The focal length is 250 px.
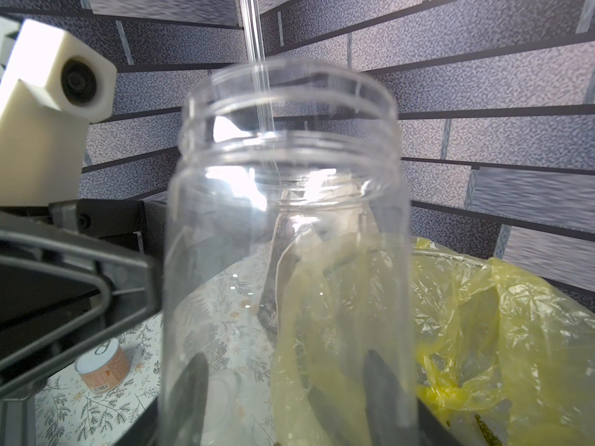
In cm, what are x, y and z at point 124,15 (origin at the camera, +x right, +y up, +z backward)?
(-35.6, 39.6, -49.2)

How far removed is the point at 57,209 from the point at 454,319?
33.0cm

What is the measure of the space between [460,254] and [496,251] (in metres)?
0.314

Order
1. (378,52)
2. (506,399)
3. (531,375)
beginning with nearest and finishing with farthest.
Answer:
(531,375) → (506,399) → (378,52)

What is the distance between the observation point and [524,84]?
0.419m

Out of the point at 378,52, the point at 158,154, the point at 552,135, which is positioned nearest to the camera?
the point at 552,135

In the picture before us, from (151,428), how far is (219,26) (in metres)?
0.802

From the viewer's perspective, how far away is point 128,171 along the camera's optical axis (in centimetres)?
55.9

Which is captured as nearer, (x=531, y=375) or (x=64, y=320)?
(x=64, y=320)

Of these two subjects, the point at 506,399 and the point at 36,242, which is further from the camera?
the point at 506,399

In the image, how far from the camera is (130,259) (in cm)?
7.5

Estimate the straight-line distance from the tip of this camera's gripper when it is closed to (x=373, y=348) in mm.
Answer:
55

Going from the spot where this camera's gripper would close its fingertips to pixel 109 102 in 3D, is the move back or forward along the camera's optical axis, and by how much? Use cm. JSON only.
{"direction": "forward", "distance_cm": 3.0}

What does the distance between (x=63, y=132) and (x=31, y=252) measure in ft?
0.268

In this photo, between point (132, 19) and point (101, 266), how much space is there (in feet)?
2.150

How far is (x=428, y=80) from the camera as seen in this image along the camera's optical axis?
1.630 ft

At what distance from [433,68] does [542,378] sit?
0.473m

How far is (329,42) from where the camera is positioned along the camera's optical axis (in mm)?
591

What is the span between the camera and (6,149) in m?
0.101

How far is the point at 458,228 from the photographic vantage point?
1.835 feet

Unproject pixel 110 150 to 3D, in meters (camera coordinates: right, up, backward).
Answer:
(-0.413, 0.149, -0.524)

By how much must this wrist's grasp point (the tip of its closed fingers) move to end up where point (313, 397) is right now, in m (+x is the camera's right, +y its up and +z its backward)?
(0.008, 0.022, 0.049)

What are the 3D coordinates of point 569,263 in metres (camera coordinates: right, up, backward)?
(0.469, -0.065, -0.461)

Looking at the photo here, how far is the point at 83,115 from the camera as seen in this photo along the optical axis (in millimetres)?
115

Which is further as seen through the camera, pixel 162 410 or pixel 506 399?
pixel 506 399

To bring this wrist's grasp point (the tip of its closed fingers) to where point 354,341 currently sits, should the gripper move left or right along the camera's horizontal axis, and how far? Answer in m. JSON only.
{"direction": "right", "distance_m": 0.016}

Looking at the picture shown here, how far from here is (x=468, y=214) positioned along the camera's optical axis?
53.6 cm
